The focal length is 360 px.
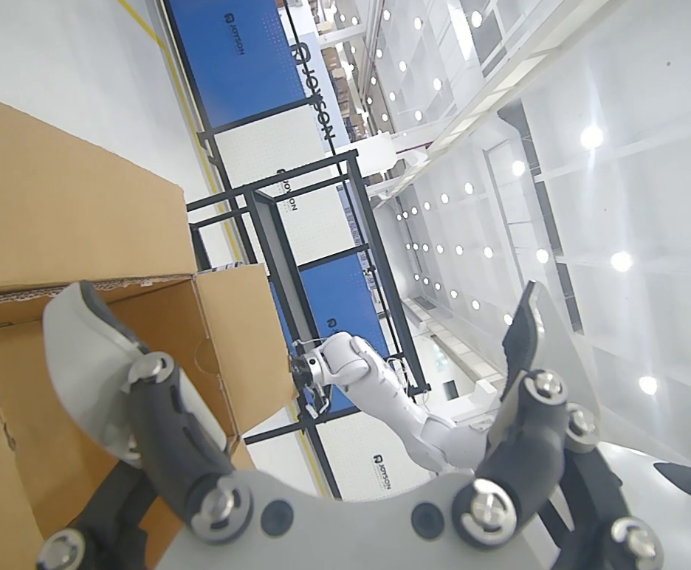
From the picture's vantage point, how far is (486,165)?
19.791 feet

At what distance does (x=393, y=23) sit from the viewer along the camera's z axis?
577.7cm

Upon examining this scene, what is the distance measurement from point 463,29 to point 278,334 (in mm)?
6253

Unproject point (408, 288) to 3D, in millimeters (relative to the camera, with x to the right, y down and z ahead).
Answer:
(1306, 68, 7325)

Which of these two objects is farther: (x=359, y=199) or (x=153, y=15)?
(x=153, y=15)

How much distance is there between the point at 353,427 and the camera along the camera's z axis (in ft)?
10.995

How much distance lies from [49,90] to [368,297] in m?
2.569

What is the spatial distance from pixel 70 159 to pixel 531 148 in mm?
6435

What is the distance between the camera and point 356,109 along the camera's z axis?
630.7 cm

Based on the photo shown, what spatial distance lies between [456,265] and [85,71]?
258.76 inches

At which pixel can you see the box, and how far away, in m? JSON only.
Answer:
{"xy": [86, 207], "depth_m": 0.276}

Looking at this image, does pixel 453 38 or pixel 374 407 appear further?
pixel 453 38

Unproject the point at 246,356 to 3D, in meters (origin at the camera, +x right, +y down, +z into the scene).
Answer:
(-0.144, 0.105, 0.524)

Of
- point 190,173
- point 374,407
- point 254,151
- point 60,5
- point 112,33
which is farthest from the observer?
point 254,151

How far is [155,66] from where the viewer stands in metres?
2.509

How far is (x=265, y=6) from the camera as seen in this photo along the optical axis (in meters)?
2.901

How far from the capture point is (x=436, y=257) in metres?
7.241

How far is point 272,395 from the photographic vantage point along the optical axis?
55.0 centimetres
